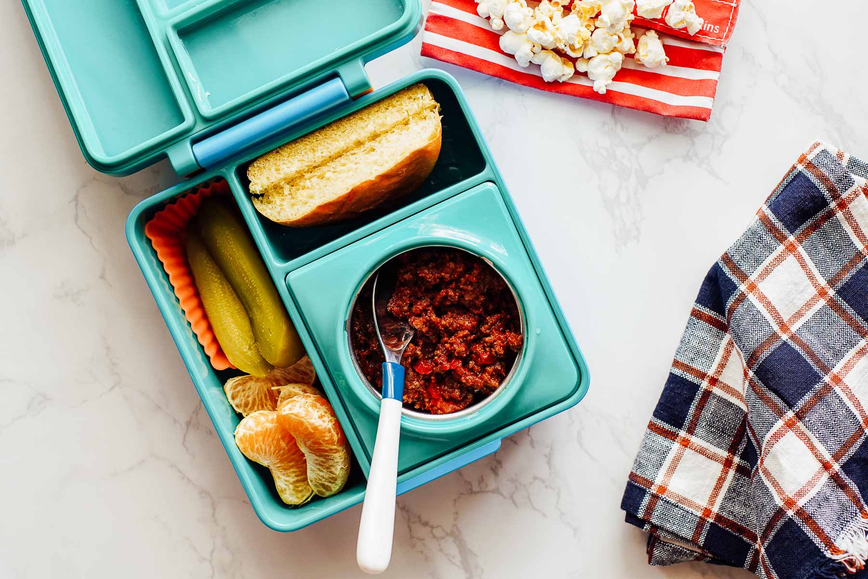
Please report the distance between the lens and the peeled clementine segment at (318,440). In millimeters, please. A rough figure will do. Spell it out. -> four hundred eighty-three millimetres
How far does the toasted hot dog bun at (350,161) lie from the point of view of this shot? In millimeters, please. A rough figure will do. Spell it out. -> four hundred ninety-three millimetres
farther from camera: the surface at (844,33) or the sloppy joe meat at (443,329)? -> the surface at (844,33)
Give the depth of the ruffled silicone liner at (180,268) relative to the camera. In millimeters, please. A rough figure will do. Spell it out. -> five hundred twenty-two millimetres
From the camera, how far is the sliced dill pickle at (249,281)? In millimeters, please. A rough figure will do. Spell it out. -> five hundred nine millimetres
